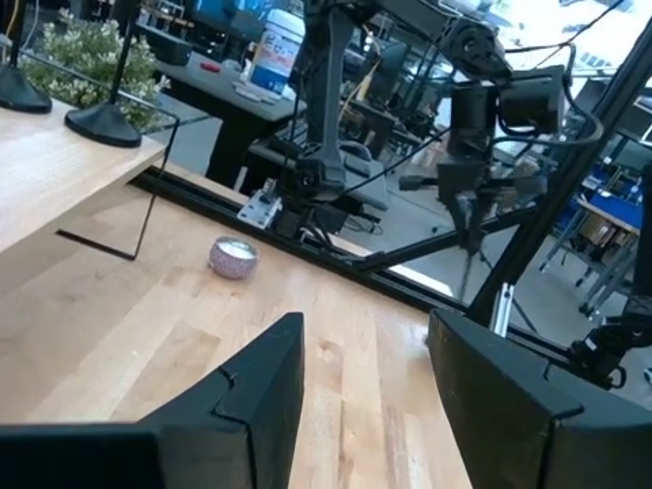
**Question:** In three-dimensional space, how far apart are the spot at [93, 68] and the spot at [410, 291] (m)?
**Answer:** 0.574 m

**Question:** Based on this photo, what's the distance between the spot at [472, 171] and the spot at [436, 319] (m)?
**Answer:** 0.483 m

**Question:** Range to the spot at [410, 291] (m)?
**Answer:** 0.760 m

